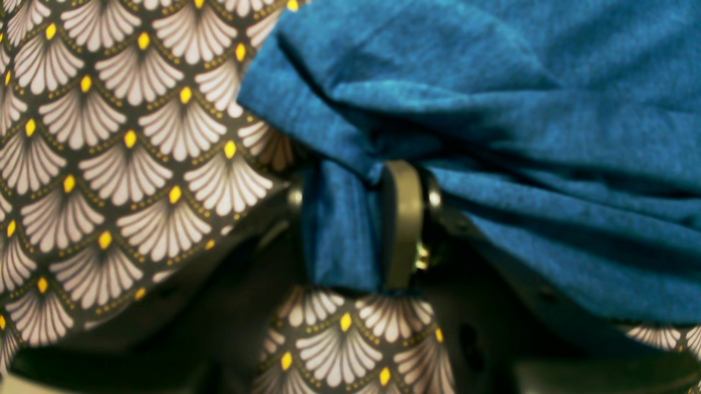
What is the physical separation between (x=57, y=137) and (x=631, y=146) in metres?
0.22

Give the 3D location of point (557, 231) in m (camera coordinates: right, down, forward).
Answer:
(0.073, 0.011, 0.108)

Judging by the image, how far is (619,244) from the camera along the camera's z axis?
109 mm

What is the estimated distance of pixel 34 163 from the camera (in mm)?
115

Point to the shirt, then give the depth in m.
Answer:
(493, 109), 0.100 m

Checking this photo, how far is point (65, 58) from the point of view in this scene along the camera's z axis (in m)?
0.12

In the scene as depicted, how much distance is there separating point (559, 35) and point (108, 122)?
0.18 m

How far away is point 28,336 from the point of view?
0.11 meters

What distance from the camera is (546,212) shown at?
10.4 centimetres

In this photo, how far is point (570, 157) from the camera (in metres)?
0.10

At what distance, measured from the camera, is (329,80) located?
0.321ft

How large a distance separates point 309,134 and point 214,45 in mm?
61

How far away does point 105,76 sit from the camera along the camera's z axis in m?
0.12

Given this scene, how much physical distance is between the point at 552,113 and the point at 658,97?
1.94 inches

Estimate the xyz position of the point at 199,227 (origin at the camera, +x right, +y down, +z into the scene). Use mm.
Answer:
(-62, 11, 117)
